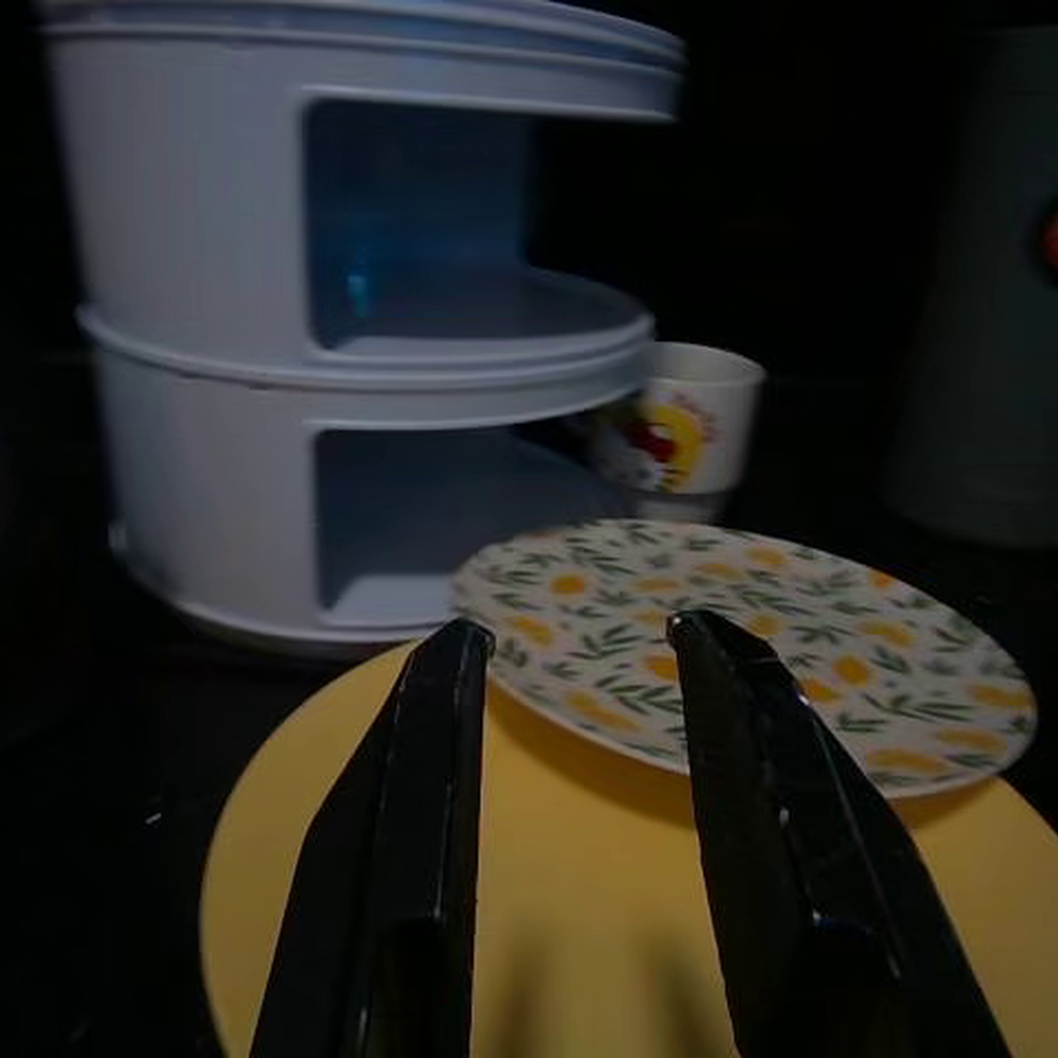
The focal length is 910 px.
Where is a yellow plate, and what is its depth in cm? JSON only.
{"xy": [594, 953], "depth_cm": 20.4}
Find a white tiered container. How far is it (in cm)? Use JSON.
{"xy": [296, 175], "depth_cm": 26.3}
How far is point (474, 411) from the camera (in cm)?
31.1
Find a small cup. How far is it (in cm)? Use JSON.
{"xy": [673, 441], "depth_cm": 43.1}
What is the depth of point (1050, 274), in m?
0.410
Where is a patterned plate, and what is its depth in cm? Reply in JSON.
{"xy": [918, 693], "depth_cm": 28.7}
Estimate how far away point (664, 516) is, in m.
0.451
